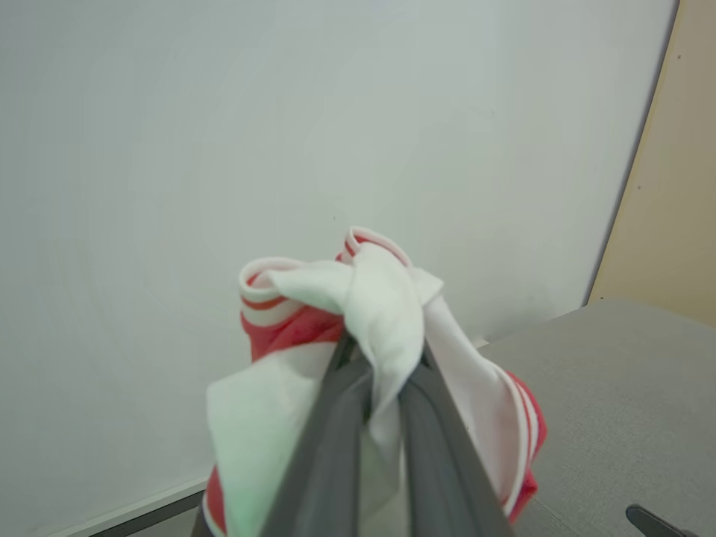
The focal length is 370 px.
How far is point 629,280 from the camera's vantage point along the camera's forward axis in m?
1.461

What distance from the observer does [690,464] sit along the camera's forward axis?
479 mm

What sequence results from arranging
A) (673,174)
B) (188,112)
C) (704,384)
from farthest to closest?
(673,174) → (704,384) → (188,112)

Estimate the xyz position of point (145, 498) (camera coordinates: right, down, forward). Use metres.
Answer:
(-0.401, 0.434, 0.662)

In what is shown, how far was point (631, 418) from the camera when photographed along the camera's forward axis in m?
0.572

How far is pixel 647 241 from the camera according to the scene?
1.395m

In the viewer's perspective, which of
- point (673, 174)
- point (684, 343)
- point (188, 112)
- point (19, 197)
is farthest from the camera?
point (673, 174)

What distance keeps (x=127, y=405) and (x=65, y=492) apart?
17.5 cm

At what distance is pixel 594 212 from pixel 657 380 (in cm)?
92.2

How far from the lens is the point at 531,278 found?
4.148ft

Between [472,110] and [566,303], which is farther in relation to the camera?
[566,303]

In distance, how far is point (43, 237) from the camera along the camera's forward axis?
0.479 m

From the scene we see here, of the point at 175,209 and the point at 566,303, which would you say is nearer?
the point at 175,209

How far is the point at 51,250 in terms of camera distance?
48.7cm

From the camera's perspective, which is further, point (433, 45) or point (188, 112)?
point (433, 45)

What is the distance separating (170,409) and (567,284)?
4.799ft

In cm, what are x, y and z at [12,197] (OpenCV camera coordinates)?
(-42.7, -8.9, 44.9)

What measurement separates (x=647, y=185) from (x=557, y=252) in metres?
0.488

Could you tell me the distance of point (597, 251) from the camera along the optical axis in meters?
1.544

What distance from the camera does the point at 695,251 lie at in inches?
49.81

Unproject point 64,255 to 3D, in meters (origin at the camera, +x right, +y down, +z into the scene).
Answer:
(-0.399, -0.018, 0.498)

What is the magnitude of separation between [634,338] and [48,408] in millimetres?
1194

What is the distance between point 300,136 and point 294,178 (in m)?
0.072
